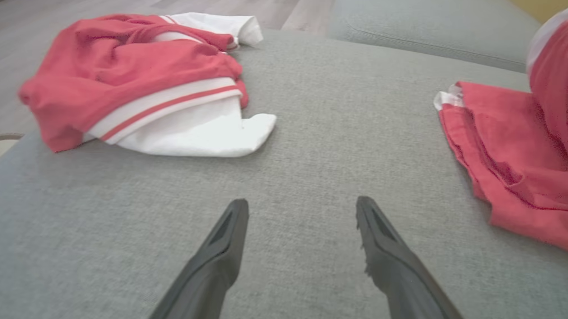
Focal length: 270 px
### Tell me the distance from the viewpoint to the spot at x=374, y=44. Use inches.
21.1 inches

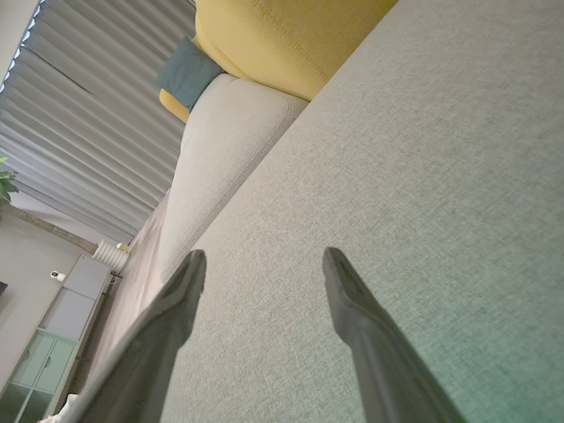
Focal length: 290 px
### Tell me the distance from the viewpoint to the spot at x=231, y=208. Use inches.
15.8 inches

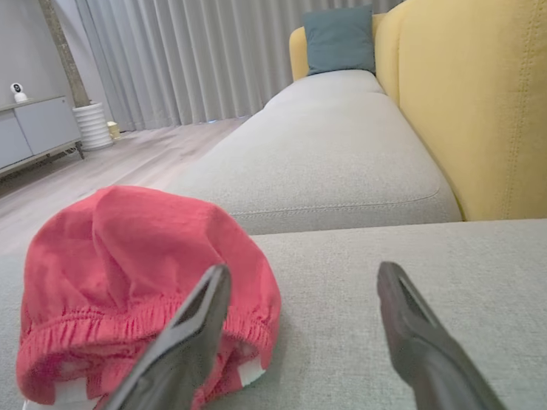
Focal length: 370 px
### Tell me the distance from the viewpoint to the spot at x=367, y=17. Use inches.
99.5 inches

